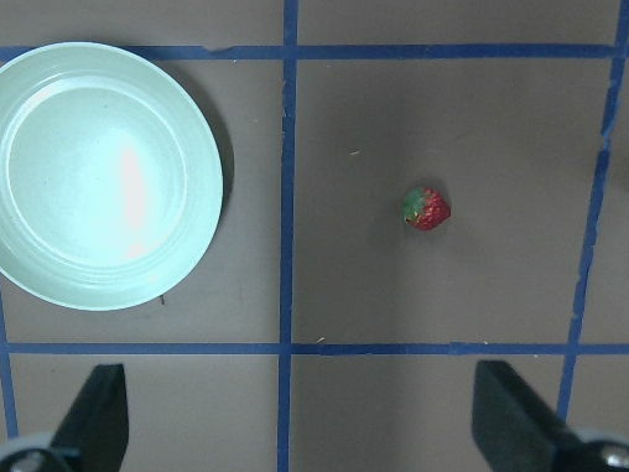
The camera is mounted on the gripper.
(1) How far do I need to slide sideways to line up with the small red strawberry near <427, 209>?
A. 4.2 inches left
B. 4.2 inches right
Solution: B.
(2) how much further forward from the fingertips to the small red strawberry near <427, 209>
A. 10.7 inches
B. 6.8 inches
Solution: A.
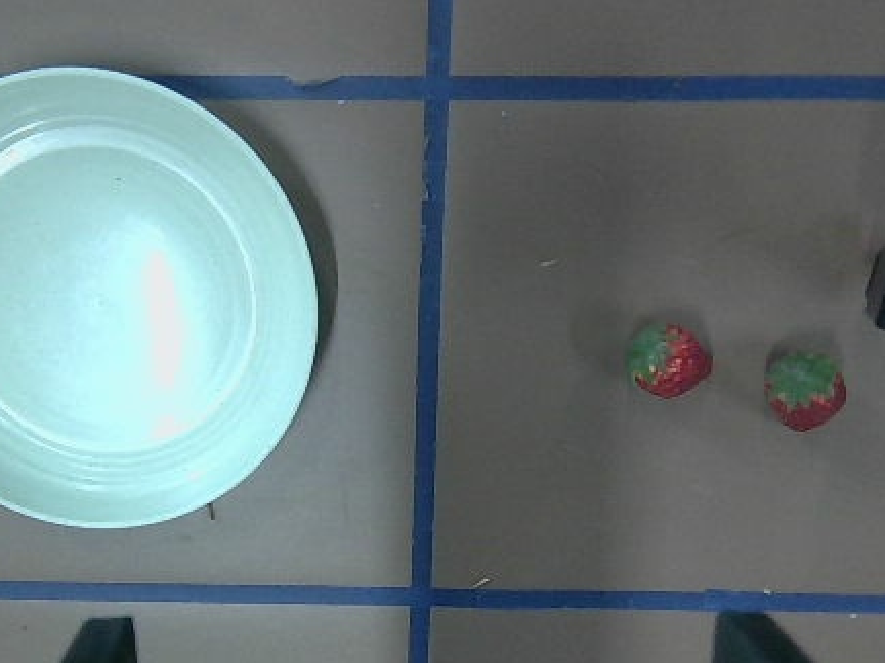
(3) How far do I need to slide sideways to line up with the small red strawberry near <668, 359>?
A. 4.5 inches left
B. 4.5 inches right
Solution: B.
(4) how much further forward from the fingertips to the small red strawberry near <668, 359>
A. 15.1 inches
B. 10.0 inches
Solution: B.
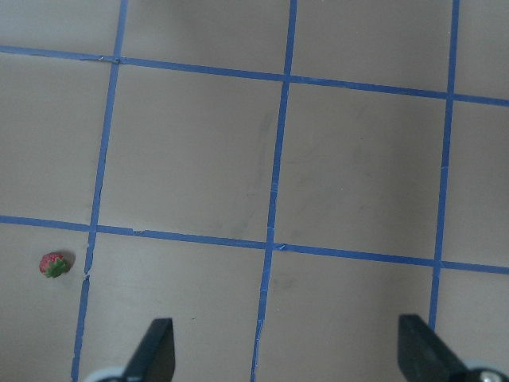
(5) How far do I need to slide sideways to line up with the small red strawberry near <53, 264>?
A. 10.9 inches left
B. 10.9 inches right
Solution: A.
(6) how much further forward from the fingertips to the small red strawberry near <53, 264>
A. 12.1 inches
B. 24.5 inches
Solution: A.
